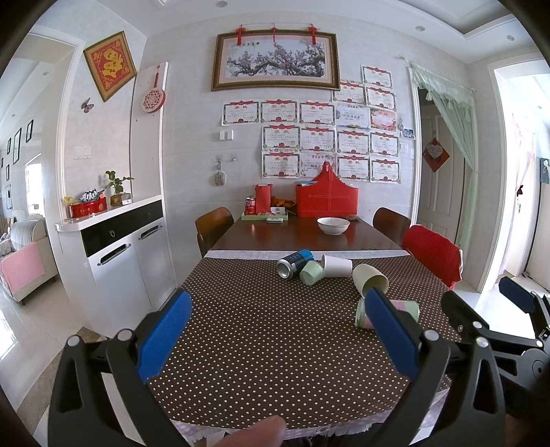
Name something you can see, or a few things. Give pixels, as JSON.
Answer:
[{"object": "pink-green cup", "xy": [409, 308]}]

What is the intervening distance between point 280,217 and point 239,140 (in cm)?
68.3

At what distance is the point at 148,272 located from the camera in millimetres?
1376

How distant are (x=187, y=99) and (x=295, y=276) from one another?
63.72 inches

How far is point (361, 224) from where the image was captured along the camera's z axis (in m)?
1.24

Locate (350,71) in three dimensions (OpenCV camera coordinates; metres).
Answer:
(0.599, -1.287, 1.275)

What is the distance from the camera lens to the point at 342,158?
1.50 meters

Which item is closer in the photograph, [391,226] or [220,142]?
[391,226]

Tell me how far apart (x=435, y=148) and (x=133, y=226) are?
3.15m

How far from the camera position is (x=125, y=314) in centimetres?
104.5

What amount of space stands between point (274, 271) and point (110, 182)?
1422mm

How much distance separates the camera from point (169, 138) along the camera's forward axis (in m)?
1.47

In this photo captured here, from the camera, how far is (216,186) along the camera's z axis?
158.4 centimetres

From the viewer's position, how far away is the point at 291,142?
1.48 meters

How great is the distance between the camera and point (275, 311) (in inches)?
19.09

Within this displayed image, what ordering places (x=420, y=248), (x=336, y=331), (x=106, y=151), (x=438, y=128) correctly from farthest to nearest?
(x=438, y=128) → (x=106, y=151) → (x=420, y=248) → (x=336, y=331)

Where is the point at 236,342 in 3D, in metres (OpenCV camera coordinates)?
(-0.080, 0.228, 0.379)

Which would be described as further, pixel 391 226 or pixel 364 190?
pixel 364 190
